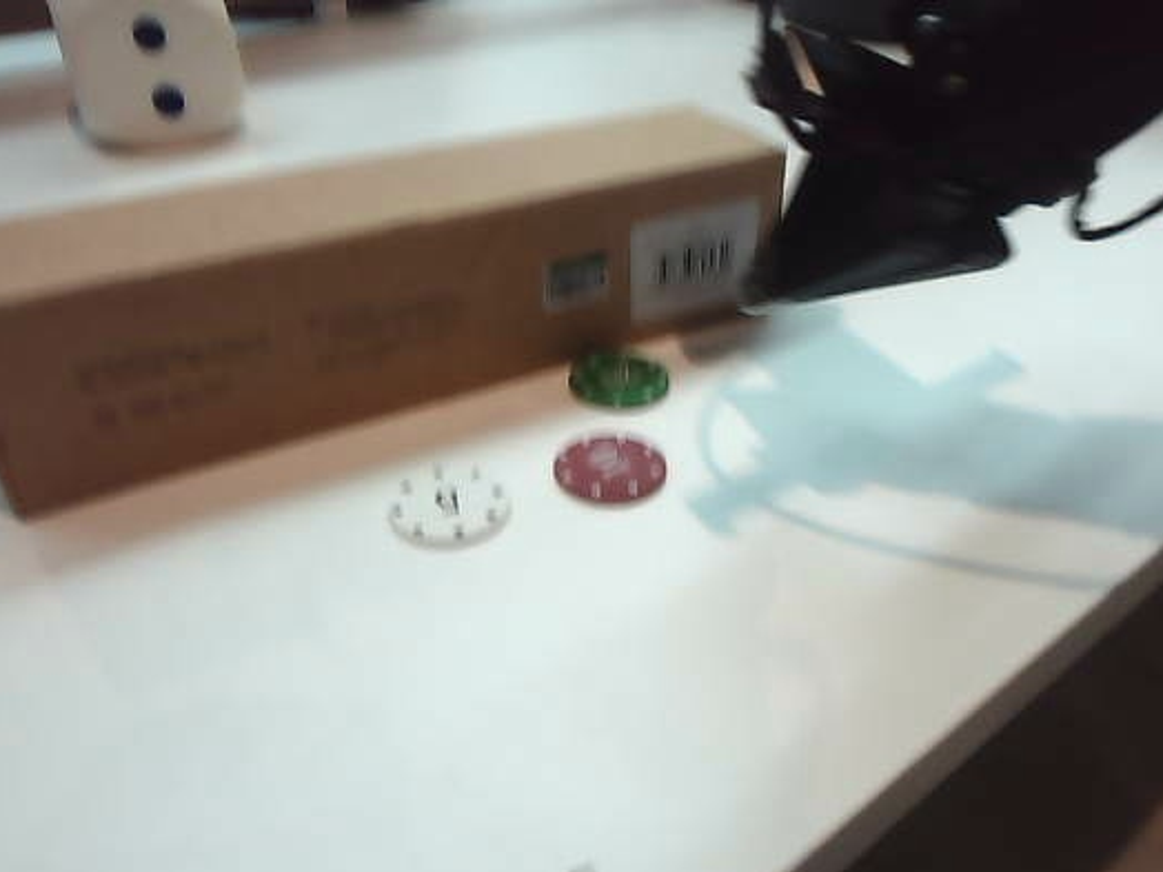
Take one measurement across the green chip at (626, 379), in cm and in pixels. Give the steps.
True span ≈ 3.8 cm
Opposite edges: (569, 379), (669, 379)
Span in pixels = 669 - 569 = 100 px
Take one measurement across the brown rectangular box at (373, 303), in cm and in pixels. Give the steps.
True span ≈ 8.8 cm
Opposite edges: (351, 163), (390, 411)
Span in pixels = √((390 - 351)² + (411 - 163)²) = 251 px
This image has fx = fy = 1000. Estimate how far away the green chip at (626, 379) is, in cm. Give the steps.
Depth = focal length × true span / span in pixels = 1000 × 3.8 / 100 = 38.0 cm
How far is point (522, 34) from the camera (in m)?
0.755
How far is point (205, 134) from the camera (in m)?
0.546
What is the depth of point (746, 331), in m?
0.420
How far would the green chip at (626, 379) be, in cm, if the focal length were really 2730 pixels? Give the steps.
Depth = focal length × true span / span in pixels = 2730 × 3.8 / 100 = 103.7 cm
